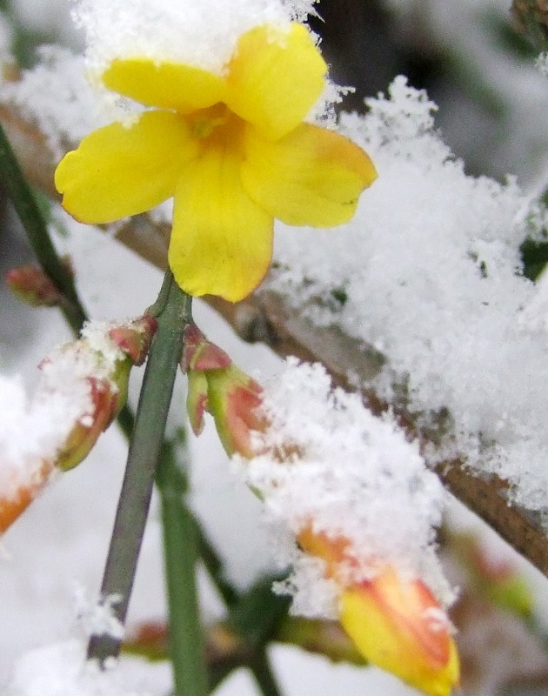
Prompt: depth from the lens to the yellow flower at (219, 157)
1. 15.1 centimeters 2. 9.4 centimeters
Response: 2.

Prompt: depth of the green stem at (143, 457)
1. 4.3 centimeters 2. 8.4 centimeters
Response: 2.

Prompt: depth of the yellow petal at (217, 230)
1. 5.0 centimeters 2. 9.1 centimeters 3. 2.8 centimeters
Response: 2.

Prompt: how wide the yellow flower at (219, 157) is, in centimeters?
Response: 2.1 centimeters

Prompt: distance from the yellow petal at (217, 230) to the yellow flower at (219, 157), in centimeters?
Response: 0.7 centimeters

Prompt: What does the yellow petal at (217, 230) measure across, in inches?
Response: 0.3 inches

